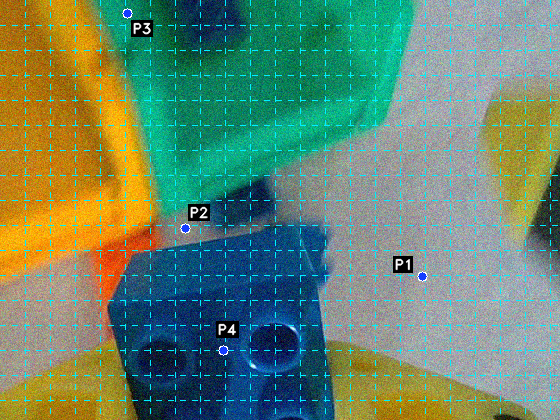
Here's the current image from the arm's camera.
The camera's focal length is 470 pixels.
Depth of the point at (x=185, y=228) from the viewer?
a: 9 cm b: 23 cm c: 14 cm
b
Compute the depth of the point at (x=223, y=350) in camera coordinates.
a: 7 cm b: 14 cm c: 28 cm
a
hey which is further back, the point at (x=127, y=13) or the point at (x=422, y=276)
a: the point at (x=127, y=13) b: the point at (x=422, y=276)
b
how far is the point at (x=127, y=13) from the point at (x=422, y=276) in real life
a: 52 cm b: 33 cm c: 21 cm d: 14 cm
c
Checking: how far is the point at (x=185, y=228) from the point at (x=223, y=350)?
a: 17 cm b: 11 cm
a
